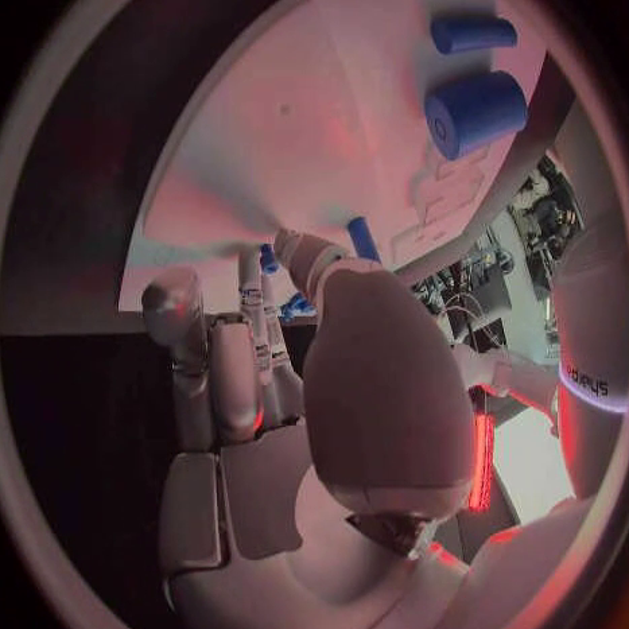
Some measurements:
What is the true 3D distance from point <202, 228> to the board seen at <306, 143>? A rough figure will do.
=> 3 in
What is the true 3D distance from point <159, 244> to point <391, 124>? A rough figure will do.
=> 6 in
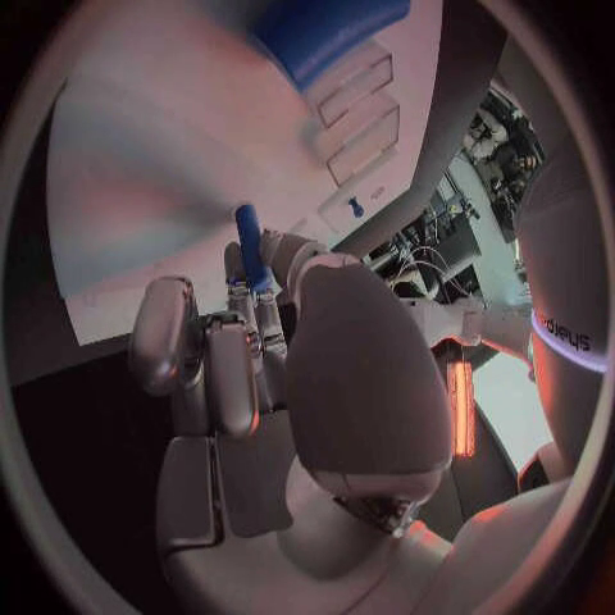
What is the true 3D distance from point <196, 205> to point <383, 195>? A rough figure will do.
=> 10 in
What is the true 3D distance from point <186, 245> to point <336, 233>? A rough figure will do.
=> 9 in
